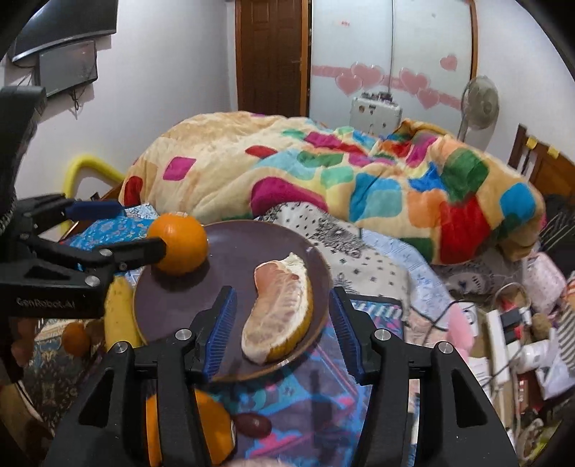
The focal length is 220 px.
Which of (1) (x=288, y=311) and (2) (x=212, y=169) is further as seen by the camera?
(2) (x=212, y=169)

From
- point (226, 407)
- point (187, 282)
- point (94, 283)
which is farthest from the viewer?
point (187, 282)

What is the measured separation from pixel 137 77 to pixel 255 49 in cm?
152.2

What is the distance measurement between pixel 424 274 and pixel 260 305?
341mm

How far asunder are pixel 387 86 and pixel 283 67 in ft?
3.979

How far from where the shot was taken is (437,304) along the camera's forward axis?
13.33 inches

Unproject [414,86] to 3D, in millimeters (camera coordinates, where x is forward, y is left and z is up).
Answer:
(1333, -1072, 1231)

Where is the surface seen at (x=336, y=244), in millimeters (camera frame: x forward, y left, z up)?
(271, -60, -14)

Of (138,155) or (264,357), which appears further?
(138,155)

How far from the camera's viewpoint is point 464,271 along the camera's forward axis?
1.278 ft

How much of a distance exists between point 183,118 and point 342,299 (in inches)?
82.93

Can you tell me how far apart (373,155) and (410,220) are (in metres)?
0.486

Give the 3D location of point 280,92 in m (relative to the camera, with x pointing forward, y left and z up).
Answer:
(2.190, 0.073, 1.615)

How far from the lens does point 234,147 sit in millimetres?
574

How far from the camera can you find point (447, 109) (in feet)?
4.368

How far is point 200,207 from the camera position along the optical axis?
0.460 metres

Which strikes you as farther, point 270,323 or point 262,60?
point 262,60

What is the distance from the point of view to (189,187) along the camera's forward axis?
488 millimetres

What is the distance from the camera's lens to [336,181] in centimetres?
47.0

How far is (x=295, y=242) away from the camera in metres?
0.247

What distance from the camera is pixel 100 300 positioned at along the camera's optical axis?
0.218ft

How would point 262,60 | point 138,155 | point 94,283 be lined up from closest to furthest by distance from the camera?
point 94,283 < point 138,155 < point 262,60

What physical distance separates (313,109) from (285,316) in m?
1.976
